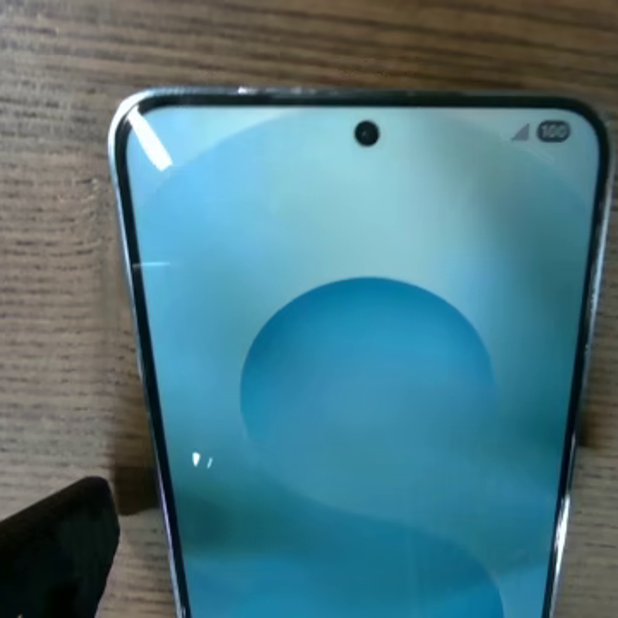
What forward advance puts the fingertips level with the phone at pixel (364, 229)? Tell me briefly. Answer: Looks like 1.0 cm.
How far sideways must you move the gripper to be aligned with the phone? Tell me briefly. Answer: 0.3 cm to the left.
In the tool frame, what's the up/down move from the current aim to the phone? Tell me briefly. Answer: Approximately 4.6 cm up.
